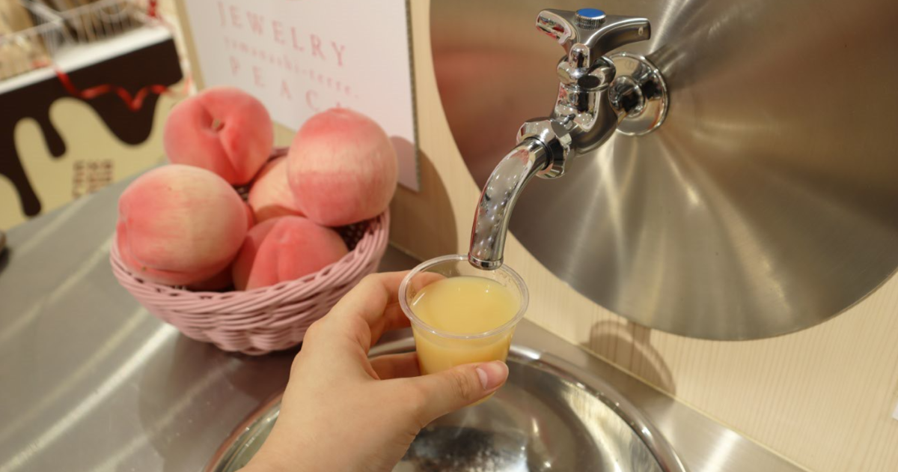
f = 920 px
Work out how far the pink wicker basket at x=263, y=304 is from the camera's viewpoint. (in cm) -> 64.3 centimetres.
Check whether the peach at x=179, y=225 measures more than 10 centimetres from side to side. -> No.
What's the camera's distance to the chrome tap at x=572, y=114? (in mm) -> 496 millimetres.
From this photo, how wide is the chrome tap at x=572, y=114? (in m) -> 0.079 metres.
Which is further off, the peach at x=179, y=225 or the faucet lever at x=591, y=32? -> The peach.
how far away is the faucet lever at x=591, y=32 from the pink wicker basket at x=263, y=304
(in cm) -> 30.7 centimetres.
